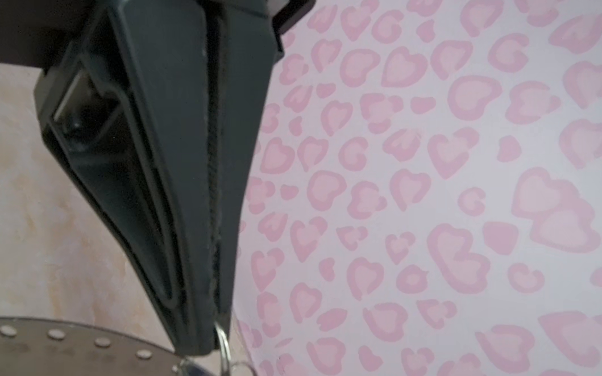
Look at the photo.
Tell me if the spot at [119, 144] is farther away than the spot at [165, 75]. -> yes
How far away does the spot at [316, 143] sit from the point where this was shot? -> Approximately 73.8 cm.
How much greater is the camera distance to the spot at [484, 350] than to the spot at [230, 22]? -> That's about 47.9 cm.
Which is at less depth: the spot at [8, 207] or the spot at [398, 370]? -> That would be the spot at [8, 207].
I'm wondering how far the spot at [398, 370] is from the spot at [230, 22]. -> Close to 60.7 cm.
